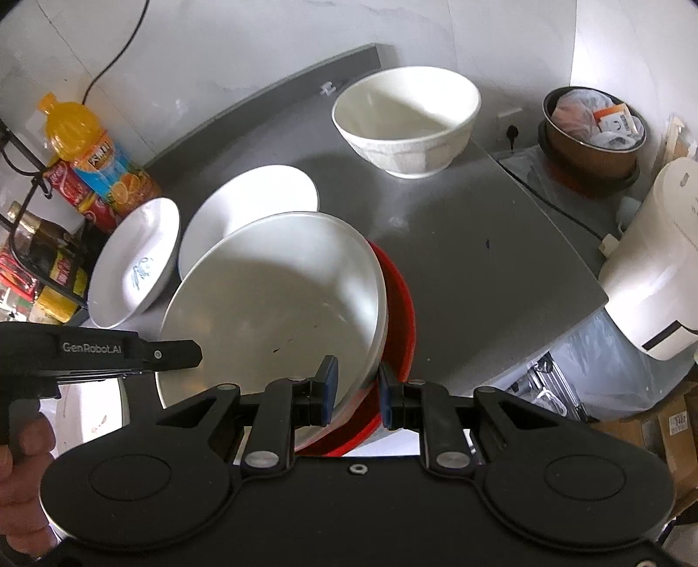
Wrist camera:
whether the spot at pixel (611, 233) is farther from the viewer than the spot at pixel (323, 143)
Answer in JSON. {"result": true}
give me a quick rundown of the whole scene A black gripper is holding the edge of a large pale bowl over a kitchen counter, with a red rounded item right behind it. More white dishes and a bowl sit on the counter, with drink and condiment bottles on the left. On the right there's a pot with plastic bags in it, a whitish cylindrical container and some cardboard.
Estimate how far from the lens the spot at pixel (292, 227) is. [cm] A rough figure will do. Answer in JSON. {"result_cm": 19}
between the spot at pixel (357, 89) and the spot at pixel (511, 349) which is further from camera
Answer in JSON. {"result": "spot at pixel (357, 89)"}
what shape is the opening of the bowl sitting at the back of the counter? Its opening is round.
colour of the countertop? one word Gray
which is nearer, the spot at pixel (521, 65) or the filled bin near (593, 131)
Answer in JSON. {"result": "filled bin near (593, 131)"}
